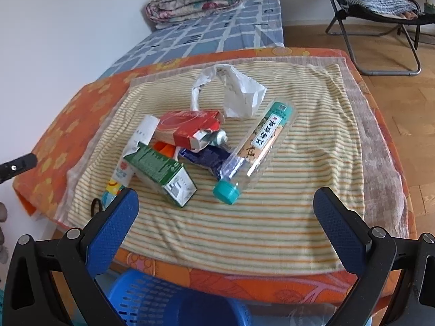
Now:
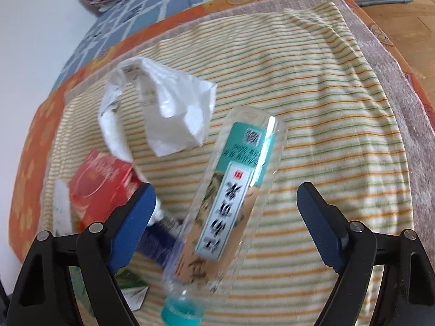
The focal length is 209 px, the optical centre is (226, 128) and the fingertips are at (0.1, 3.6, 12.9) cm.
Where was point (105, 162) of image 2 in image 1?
[191, 112]
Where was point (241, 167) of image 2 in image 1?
[276, 116]
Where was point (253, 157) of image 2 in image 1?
[282, 114]
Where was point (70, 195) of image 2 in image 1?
[156, 125]
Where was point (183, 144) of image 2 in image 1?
[242, 113]
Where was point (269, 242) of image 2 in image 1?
[280, 165]
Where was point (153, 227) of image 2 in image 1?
[216, 149]
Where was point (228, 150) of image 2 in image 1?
[271, 109]
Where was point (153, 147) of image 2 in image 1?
[226, 111]
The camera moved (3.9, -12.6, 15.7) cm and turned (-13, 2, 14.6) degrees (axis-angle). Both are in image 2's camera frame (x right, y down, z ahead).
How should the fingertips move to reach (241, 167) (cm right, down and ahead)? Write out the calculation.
Match in image 1: (276, 116)
Lens distortion: small
Corrected for the turn = (276, 116) rotated by (13, -2, -14.6) degrees = (260, 56)
Shift in y = 56 - 167 = -111 px
Pixels from centre = 56 - 128 = -72 px
Depth = (focal length × move down - pixels from centre × move ahead) / shift = (209 × (-12.6) - (-72) × 15.7) / (-111) = (-2633.4 - (-1130.4)) / (-111) = -1503 / (-111) = 13.5 cm
Right of the camera = (x - centre x) × depth / focal length = (241 - 226) × 13.5 / 209 = 1.0 cm
Down from the camera = (y - centre y) × depth / focal length = (167 - 128) × 13.5 / 209 = 2.5 cm
From the fingertips = (right, down, depth) - fingertips = (1.0, 2.5, 13.5) - (0.1, 3.6, 12.9) = (0.9, -1.1, 0.6) cm
Between the fingers? maybe
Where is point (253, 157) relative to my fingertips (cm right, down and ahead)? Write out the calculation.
Match in image 1: (282, 114)
Lens distortion: small
Corrected for the turn = (282, 114) rotated by (13, -2, -14.6) degrees = (265, 52)
Shift in y = 52 - 157 = -105 px
Pixels from centre = 52 - 128 = -76 px
Depth = (focal length × move down - pixels from centre × move ahead) / shift = (209 × (-12.6) - (-76) × 15.7) / (-105) = (-2633.4 - (-1193.2)) / (-105) = -1440.2 / (-105) = 13.7 cm
Right of the camera = (x - centre x) × depth / focal length = (253 - 226) × 13.7 / 209 = 1.8 cm
Down from the camera = (y - centre y) × depth / focal length = (157 - 128) × 13.7 / 209 = 1.9 cm
From the fingertips = (right, down, depth) - fingertips = (1.8, 1.9, 13.7) - (0.1, 3.6, 12.9) = (1.7, -1.7, 0.8) cm
Between the fingers? maybe
